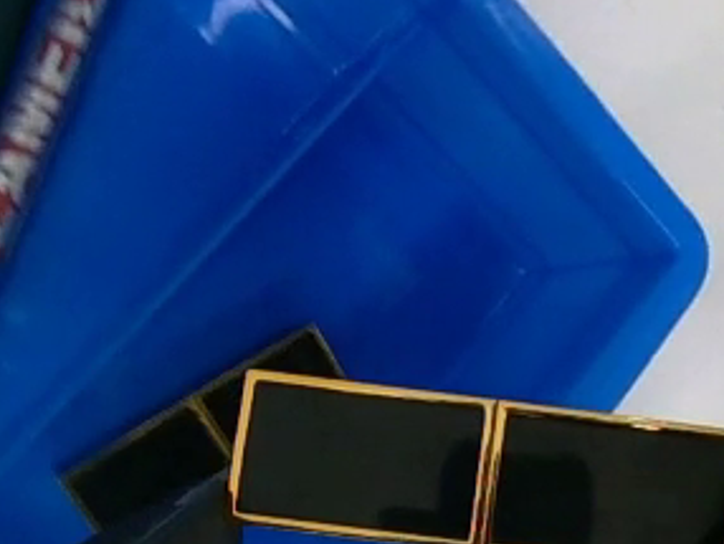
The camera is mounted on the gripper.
[request] What's the camera depth reading for the point at (x=639, y=423)?
[reply] I'd say 13.9 cm.
[request] What's the distance from my viewpoint to the point at (x=345, y=122)?
[reply] 29.4 cm from the camera.
[request] What's the depth of the point at (x=327, y=282) in this frame?
[reply] 29.2 cm from the camera.
[request] Give the depth of the point at (x=158, y=67) relative to the camera.
[reply] Close to 28.1 cm.
[request] Distance of the point at (x=558, y=347) relative to the point at (x=158, y=67)?
[reply] ~12.9 cm
